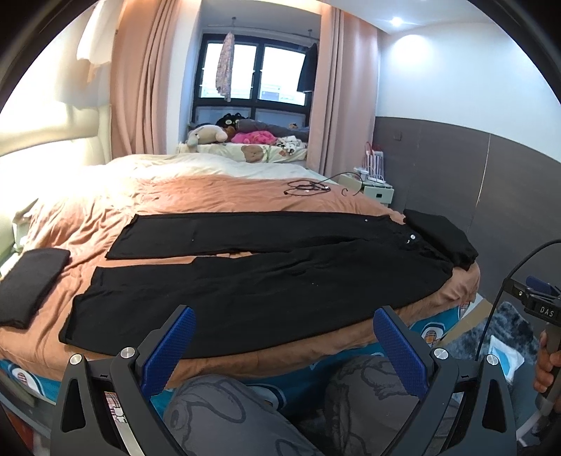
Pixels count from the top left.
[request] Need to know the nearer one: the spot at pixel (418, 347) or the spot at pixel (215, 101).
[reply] spot at pixel (418, 347)
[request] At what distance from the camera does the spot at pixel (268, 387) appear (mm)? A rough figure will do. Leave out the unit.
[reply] 360
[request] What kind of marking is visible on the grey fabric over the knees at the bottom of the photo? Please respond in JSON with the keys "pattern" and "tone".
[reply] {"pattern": "curved lines", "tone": "dark"}
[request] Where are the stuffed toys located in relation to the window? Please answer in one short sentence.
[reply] The stuffed toys are below the window.
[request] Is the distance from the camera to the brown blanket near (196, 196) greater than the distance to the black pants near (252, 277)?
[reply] yes
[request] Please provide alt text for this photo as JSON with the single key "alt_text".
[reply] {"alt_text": "A wide-angle view of a bedroom in which a black garment is spread out on a peach-coloured bed, with black and blue gripper fingers in the foreground."}
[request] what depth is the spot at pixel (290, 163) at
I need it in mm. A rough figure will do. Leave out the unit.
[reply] 1896
